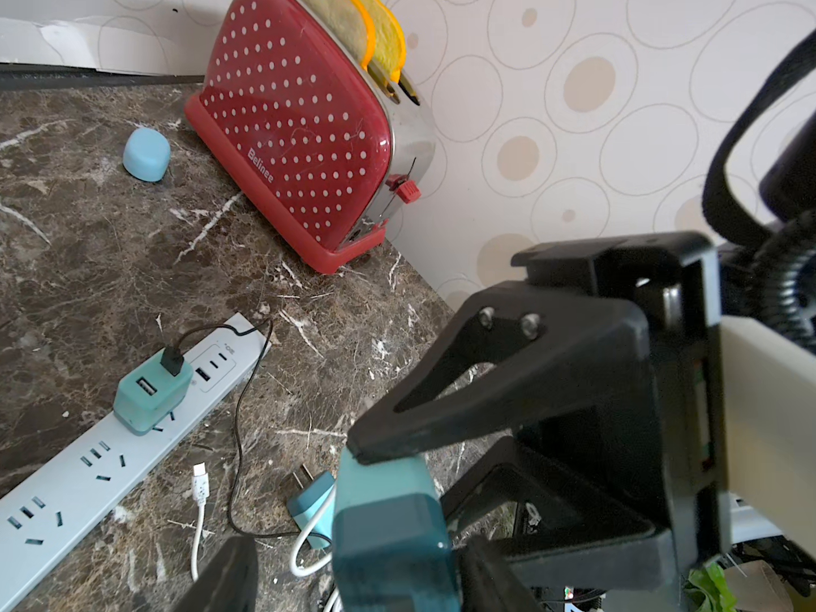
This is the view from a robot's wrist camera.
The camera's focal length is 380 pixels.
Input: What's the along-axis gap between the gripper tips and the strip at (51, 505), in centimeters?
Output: 9.1 centimeters.
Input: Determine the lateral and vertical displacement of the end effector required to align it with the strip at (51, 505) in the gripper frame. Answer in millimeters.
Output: 173 millimeters to the left; 90 millimeters down.
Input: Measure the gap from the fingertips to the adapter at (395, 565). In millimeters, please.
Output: 17 millimeters.
